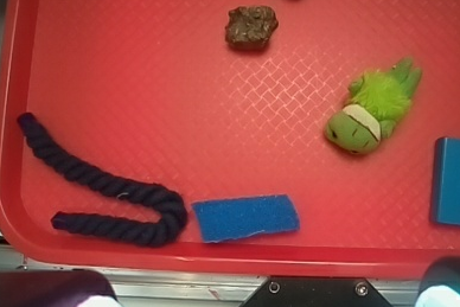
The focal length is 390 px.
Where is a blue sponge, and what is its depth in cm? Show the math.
Pixel: (244, 216)
Opposite edges: (198, 223), (296, 214)
Span in the image = sqrt((296 - 198)^2 + (223 - 214)^2) = 98 px
Real span: about 6.9 cm
Distance = focal length * real span / span in the image = 390 * 6.9 / 98 = 27.5 cm
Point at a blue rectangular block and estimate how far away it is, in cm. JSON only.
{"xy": [457, 179], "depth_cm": 27.7}
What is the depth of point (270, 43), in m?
0.299
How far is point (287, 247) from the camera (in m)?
0.283
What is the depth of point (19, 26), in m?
0.292
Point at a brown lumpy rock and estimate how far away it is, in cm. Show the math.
Pixel: (251, 25)
Opposite edges: (225, 29), (275, 29)
Span in the image = 275 - 225 = 50 px
Real span: about 3.7 cm
Distance = focal length * real span / span in the image = 390 * 3.7 / 50 = 28.9 cm
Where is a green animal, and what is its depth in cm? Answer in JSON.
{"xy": [371, 109], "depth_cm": 26.4}
